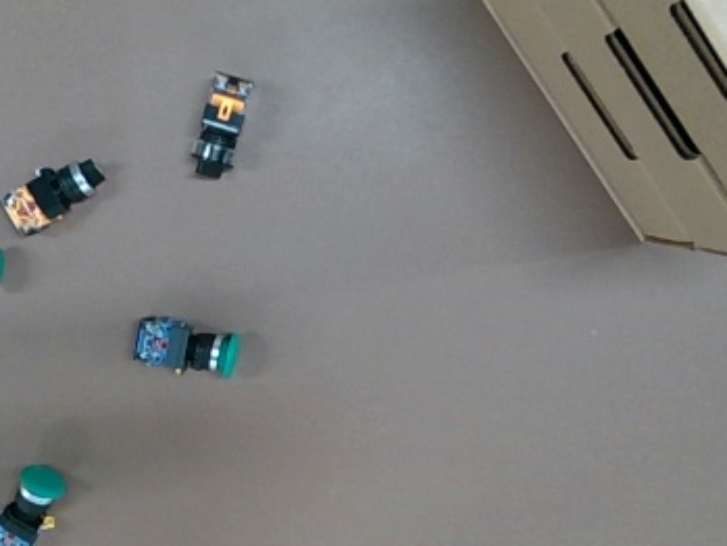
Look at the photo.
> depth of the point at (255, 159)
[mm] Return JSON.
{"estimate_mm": 630}
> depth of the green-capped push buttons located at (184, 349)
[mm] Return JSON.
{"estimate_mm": 613}
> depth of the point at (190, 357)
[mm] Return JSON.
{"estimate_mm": 619}
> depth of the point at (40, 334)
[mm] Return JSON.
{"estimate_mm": 628}
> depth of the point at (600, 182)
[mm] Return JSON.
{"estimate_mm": 658}
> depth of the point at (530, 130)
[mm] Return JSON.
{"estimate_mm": 648}
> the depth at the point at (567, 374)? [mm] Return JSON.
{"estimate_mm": 675}
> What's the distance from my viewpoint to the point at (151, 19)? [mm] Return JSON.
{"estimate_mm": 609}
